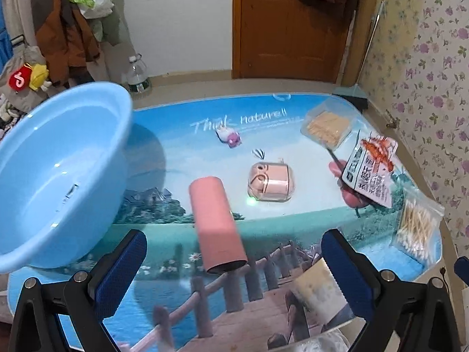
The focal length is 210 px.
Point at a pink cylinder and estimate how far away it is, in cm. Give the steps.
Pixel: (217, 222)
Opposite edges: (196, 229), (234, 219)
Span in pixels = √((234 - 196)² + (229 - 219)²) = 39 px
Actual span ≈ 3.4 cm
Distance from the camera = focal length · actual span / span in pixels = 210 · 3.4 / 39 = 18.3 cm
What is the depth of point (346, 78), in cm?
144.6
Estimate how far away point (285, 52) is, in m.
1.403
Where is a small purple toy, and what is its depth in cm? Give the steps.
Pixel: (229, 138)
Opposite edges: (216, 128), (240, 144)
Span in pixels = √((240 - 216)² + (144 - 128)²) = 29 px
Actual span ≈ 3.7 cm
Distance from the camera = focal length · actual span / span in pixels = 210 · 3.7 / 29 = 26.8 cm
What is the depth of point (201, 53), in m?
1.385
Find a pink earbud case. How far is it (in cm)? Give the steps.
Pixel: (270, 183)
Opposite edges: (248, 181), (293, 182)
Span in pixels = √((293 - 248)² + (182 - 181)²) = 45 px
Actual span ≈ 4.6 cm
Distance from the camera = focal length · actual span / span in pixels = 210 · 4.6 / 45 = 21.5 cm
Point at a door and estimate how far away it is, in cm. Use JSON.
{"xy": [288, 7], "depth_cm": 111.2}
